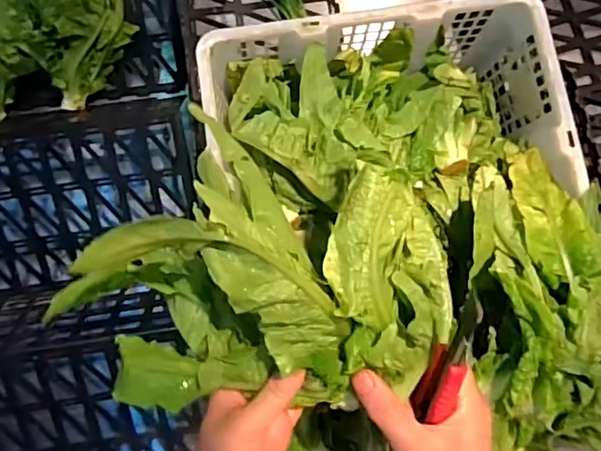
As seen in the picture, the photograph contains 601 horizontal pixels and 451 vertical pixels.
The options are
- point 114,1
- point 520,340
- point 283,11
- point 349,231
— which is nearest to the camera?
point 349,231

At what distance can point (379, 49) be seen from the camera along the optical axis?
0.604 meters

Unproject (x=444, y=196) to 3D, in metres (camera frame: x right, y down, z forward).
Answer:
(0.141, -0.030, 0.573)

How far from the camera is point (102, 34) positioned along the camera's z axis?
63.7cm

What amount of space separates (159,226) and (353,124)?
0.259 m

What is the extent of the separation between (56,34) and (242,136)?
0.255 m

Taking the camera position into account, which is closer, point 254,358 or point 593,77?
point 254,358

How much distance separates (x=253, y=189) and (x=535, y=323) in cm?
25.6

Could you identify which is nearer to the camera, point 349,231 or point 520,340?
point 349,231

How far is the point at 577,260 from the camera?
1.682 ft

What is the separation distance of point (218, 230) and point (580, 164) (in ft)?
1.243

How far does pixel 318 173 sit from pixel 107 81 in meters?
0.328

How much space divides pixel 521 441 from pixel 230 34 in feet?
1.496

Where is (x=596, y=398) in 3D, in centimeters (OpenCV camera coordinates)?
(24.9, 14.4, 51.1)

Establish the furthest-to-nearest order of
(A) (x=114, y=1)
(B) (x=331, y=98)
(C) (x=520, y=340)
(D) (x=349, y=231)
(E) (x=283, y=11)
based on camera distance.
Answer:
(E) (x=283, y=11) → (A) (x=114, y=1) → (B) (x=331, y=98) → (C) (x=520, y=340) → (D) (x=349, y=231)

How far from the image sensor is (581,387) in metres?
0.504

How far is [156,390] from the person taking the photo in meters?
0.363

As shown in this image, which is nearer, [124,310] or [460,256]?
[460,256]

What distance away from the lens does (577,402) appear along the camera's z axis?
20.18 inches

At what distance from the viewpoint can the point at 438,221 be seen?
0.571 m

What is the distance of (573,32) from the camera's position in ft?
2.372

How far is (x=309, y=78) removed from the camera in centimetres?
54.5

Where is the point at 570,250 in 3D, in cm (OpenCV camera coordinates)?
(23.5, 2.1, 51.7)
